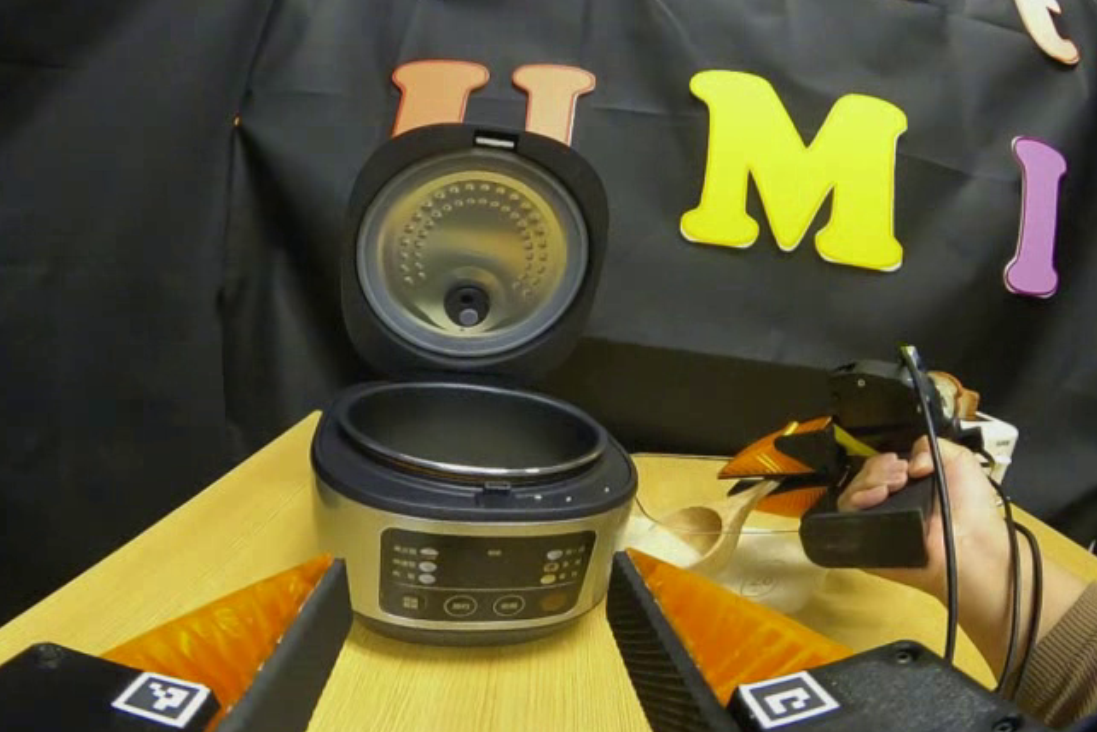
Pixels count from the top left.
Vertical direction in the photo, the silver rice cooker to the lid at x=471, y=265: up.
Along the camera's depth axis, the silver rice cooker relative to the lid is closer.
